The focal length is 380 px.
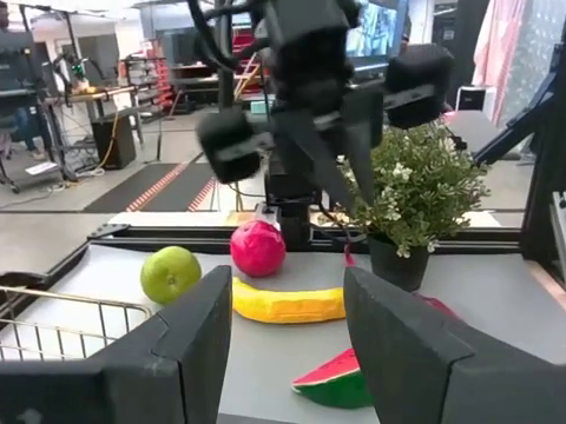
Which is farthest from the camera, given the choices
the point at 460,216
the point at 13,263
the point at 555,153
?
the point at 13,263

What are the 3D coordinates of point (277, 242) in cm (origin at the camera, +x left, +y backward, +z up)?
(0.9, -55.0, -4.3)

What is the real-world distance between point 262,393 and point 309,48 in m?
0.309

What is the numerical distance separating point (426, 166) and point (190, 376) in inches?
16.73

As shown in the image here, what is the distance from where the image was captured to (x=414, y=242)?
17.11 inches

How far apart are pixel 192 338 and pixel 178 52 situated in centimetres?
539.0

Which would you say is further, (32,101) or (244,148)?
(32,101)

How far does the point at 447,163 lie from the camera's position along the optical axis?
438 mm

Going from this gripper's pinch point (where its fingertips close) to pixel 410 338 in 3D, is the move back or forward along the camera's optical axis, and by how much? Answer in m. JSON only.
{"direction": "back", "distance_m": 0.039}

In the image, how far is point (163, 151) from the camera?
15.419ft

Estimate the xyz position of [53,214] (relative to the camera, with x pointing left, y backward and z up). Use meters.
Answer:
(1.891, -3.002, -0.023)

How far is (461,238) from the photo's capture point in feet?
2.030

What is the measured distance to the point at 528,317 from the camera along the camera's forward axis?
455mm

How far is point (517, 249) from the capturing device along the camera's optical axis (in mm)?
585

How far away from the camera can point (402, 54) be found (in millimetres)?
277

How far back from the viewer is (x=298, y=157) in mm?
272

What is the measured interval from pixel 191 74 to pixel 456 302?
5.132 m

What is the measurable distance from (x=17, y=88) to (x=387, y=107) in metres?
4.187

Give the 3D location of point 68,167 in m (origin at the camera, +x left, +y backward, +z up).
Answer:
(2.304, -3.937, 0.477)

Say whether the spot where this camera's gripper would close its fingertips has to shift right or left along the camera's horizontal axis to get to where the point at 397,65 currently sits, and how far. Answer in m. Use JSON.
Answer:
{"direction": "right", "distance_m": 0.078}

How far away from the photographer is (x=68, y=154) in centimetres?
417.4

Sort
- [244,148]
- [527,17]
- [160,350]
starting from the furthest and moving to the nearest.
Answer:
[527,17]
[244,148]
[160,350]

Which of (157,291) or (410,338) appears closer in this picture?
(410,338)

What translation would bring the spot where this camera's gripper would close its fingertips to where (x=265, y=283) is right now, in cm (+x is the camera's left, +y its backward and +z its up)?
(2.7, -43.2, -8.1)

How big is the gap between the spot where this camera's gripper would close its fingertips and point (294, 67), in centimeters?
20.0

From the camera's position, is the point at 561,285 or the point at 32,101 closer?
the point at 561,285

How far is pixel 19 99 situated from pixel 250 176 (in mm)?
4170
